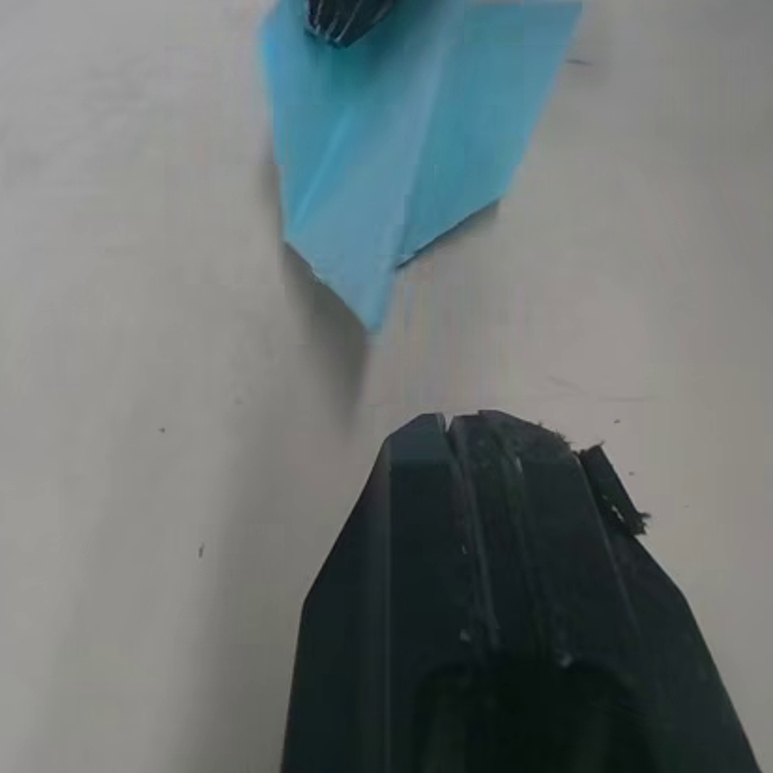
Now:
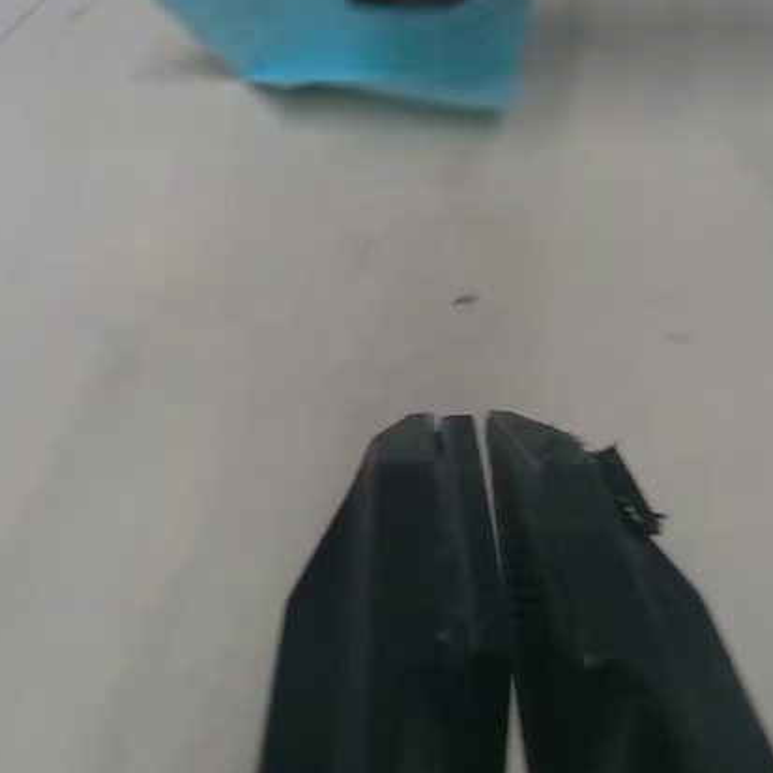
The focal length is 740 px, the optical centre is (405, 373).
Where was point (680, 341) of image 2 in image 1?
[649, 137]
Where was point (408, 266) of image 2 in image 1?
hidden
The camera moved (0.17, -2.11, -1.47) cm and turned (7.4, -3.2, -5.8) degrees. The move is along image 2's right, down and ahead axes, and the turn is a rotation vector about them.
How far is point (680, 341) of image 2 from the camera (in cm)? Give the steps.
Match in image 1: (649, 137)
Lens distortion: small
With the camera's turn undone = (649, 137) rotated by (-7.4, 3.2, 5.8) degrees = (705, 262)
Disparity in y = 262 - 341 = -79 px
Pixels from centre = 262 - 373 = -111 px
Depth = (focal length · move down - pixels from centre · move ahead) / disparity = (740 · (-2.11) - (-111) · (-1.47)) / (-79) = (-1561.4 - 163.17) / (-79) = -1724.57 / (-79) = 21.8 cm
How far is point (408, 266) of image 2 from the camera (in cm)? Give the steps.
Match in image 1: hidden, so can't triangulate
Estimated depth ≈ 23.9 cm
